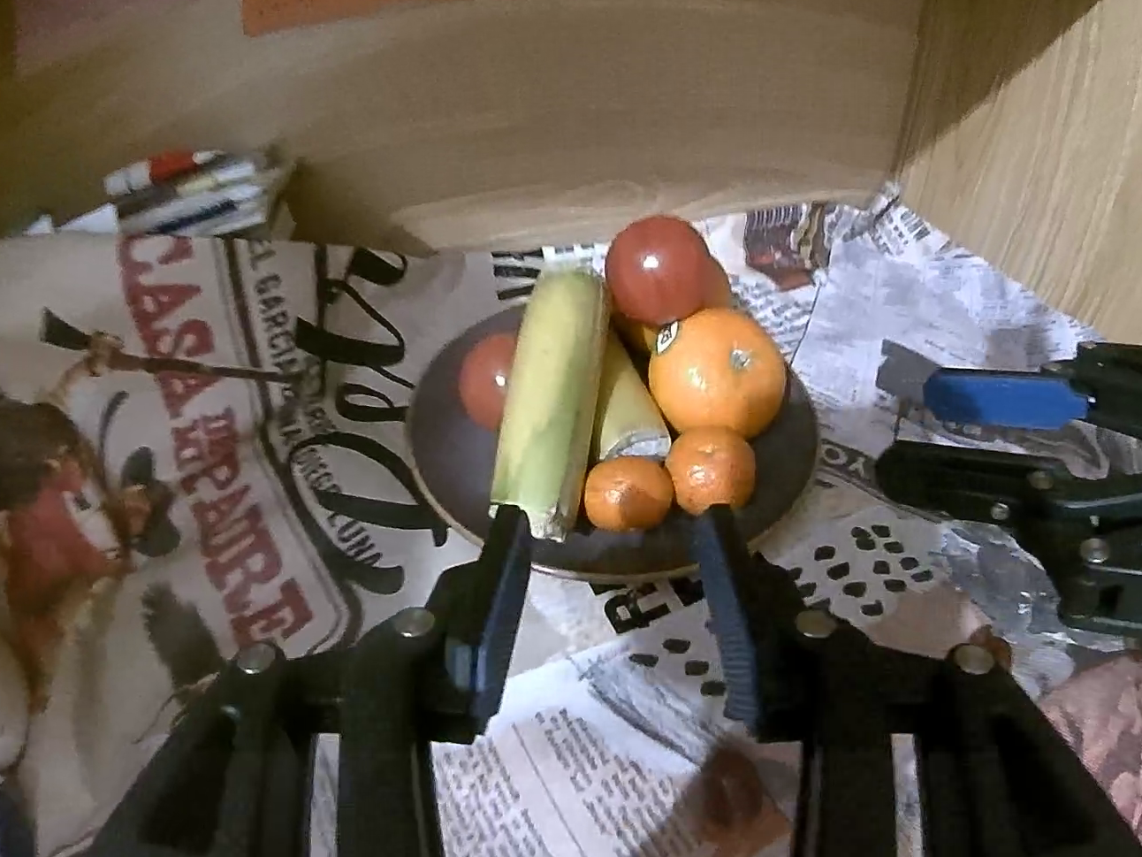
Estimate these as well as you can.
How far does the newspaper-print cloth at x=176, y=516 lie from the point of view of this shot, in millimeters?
200 millimeters.
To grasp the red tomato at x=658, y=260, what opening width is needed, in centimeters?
4.5 centimeters.
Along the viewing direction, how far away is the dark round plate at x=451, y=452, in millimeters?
234 millimeters.
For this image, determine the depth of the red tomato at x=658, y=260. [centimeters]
22.3 centimeters.
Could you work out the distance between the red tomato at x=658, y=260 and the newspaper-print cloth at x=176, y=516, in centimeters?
26.7 centimeters.
